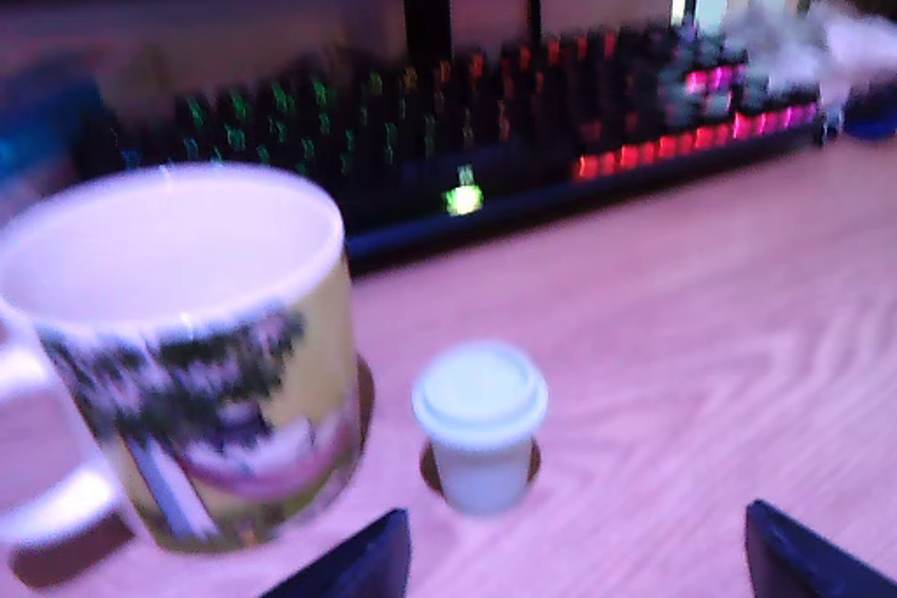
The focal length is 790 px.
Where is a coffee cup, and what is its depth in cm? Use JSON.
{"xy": [188, 365], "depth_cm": 17.4}
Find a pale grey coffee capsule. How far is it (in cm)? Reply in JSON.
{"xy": [479, 425], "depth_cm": 20.4}
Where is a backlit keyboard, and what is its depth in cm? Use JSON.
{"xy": [556, 127], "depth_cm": 36.9}
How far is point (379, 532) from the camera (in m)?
0.117
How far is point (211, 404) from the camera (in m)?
0.183
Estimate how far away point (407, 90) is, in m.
0.389
